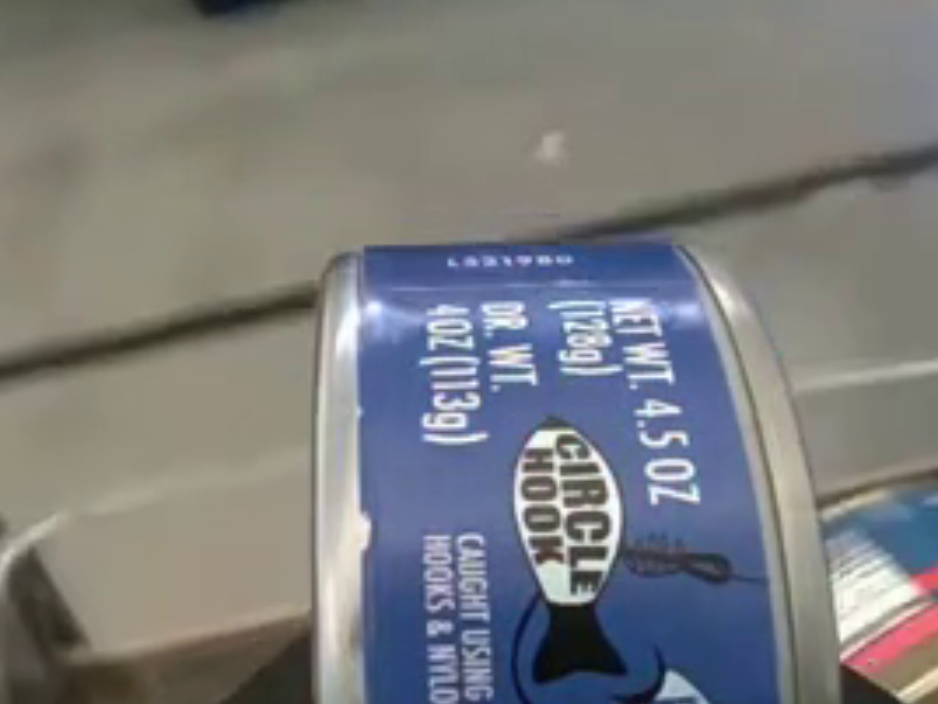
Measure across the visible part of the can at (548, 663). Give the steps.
Real span ~ 3.5 cm
Edges: (316, 663), (834, 663)
Span in the image = 834 - 316 = 518 px
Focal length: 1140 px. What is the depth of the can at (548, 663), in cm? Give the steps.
Depth = focal length * real span / span in the image = 1140 * 3.5 / 518 = 7.7 cm
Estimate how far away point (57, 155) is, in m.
2.124
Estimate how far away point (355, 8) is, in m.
2.472
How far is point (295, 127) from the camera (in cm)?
212.7
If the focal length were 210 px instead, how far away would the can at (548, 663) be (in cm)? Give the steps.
Depth = focal length * real span / span in the image = 210 * 3.5 / 518 = 1.4 cm
